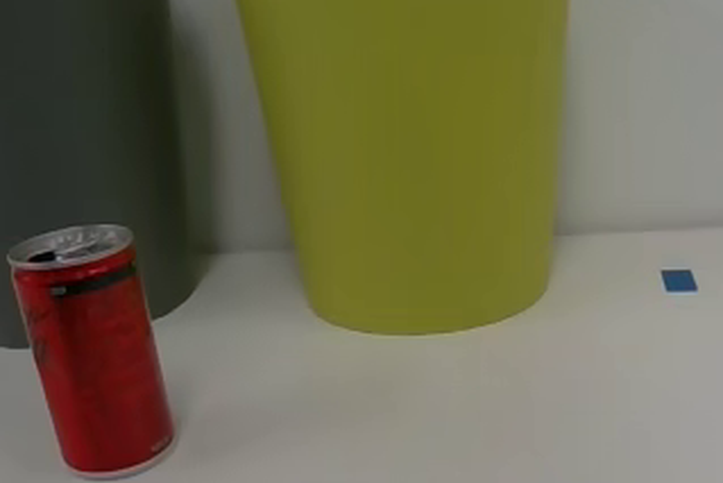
The span of the red can near (96,350) from edge to edge is 50 mm.
The red can near (96,350) and the gray bin near (37,130) are 188 mm apart.
From the lens, the red can near (96,350) is about 374 mm away.
The camera is separated from the gray bin near (37,130) by 495 mm.
